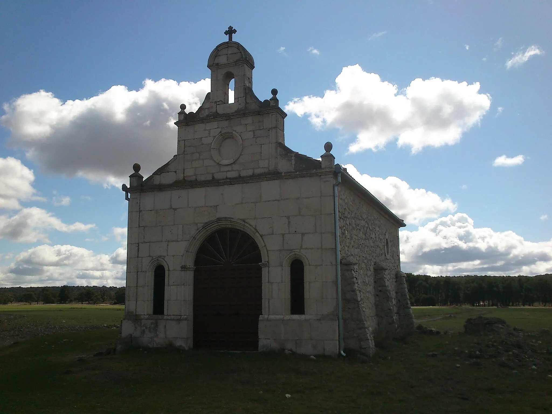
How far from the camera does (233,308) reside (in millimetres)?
14414

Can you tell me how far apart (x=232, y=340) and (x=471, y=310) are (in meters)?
40.9

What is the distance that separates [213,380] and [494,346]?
28.9 feet

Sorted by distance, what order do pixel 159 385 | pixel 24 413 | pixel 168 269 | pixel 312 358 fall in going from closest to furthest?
pixel 24 413, pixel 159 385, pixel 312 358, pixel 168 269

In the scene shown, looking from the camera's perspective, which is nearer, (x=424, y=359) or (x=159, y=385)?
(x=159, y=385)

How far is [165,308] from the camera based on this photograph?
49.1ft

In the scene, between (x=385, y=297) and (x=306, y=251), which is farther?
(x=385, y=297)

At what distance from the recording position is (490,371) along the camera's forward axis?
11414mm

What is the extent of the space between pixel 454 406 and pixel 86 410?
667cm

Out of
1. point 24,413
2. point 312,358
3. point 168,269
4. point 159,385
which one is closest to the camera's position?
point 24,413

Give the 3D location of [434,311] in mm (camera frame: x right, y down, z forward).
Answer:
(15770, 10357, 46562)

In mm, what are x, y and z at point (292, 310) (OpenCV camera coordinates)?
(474, 3010, 13602)

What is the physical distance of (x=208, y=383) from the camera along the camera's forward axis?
1030cm

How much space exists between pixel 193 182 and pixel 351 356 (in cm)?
728

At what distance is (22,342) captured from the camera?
18.3m

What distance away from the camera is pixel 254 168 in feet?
48.3

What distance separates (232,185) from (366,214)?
5.86 m

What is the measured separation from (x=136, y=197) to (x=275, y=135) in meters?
5.34

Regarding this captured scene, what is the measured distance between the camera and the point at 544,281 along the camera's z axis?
204ft

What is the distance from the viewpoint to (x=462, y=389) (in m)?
9.81

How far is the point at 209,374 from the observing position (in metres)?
11.1

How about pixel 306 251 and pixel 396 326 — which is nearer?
pixel 306 251

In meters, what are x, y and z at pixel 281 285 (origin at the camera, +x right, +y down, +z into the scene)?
(0.15, 2.28, 13.67)
